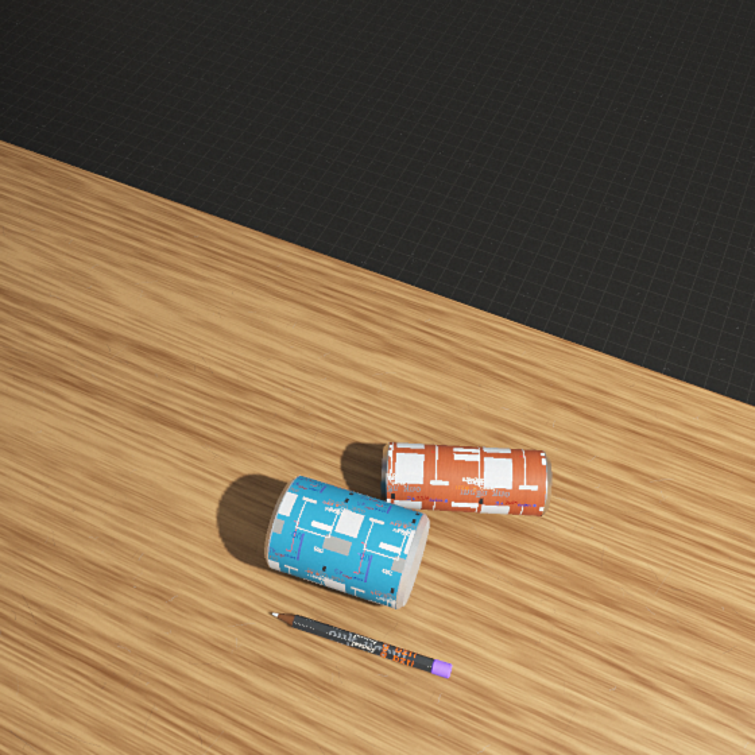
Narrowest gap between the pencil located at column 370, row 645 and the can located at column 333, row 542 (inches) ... 1 inch
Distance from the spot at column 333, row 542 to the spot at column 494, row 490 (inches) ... 5 inches
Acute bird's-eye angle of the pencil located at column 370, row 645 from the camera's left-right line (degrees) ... 18 degrees
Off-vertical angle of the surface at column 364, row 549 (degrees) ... 64 degrees
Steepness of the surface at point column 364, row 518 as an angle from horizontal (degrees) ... 9 degrees
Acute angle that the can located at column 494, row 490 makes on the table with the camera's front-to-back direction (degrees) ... 86 degrees
